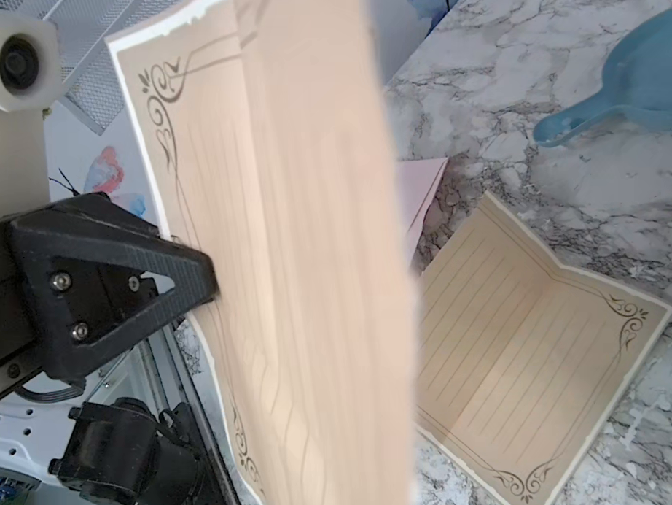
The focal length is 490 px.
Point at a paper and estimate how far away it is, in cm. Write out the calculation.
Pixel: (541, 336)
Endpoints: (448, 454), (565, 266)
Size in pixels = sqrt((565 - 448)^2 + (454 - 266)^2) = 221 px
Real size: about 18.1 cm
Distance = focal length * real size / size in pixels = 490 * 18.1 / 221 = 40.1 cm
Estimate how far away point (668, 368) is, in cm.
34.8
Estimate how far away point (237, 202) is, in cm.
15.8
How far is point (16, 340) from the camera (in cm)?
18.9
